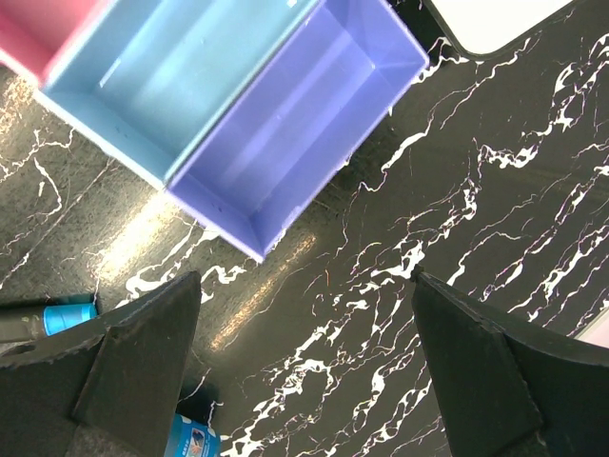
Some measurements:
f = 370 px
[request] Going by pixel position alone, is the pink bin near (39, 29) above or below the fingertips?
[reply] above
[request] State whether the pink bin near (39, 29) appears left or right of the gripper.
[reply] left
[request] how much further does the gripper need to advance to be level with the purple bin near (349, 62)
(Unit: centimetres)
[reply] 20.0
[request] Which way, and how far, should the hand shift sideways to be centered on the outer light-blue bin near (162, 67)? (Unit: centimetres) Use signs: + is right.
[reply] -9.9
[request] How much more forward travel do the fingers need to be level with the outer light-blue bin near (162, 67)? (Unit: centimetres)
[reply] 17.2
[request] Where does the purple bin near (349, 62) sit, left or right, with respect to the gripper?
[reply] right
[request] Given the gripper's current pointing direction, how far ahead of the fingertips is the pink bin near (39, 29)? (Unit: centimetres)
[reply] 16.5
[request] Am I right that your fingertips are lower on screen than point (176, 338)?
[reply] no
